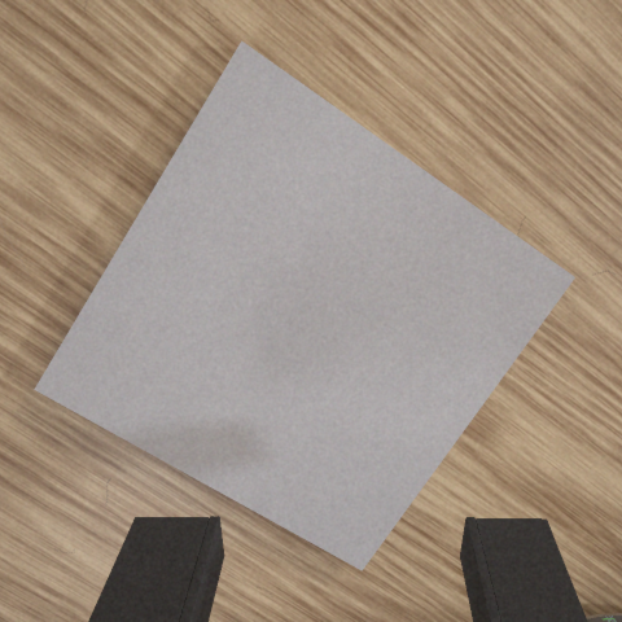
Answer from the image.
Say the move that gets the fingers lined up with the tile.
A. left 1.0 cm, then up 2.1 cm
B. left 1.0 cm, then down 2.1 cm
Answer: A
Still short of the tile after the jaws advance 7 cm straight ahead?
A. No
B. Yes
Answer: A
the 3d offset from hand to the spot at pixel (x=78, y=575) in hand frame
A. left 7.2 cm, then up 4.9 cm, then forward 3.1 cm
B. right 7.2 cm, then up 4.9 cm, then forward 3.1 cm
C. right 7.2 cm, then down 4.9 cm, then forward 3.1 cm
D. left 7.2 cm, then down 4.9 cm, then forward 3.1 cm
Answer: D
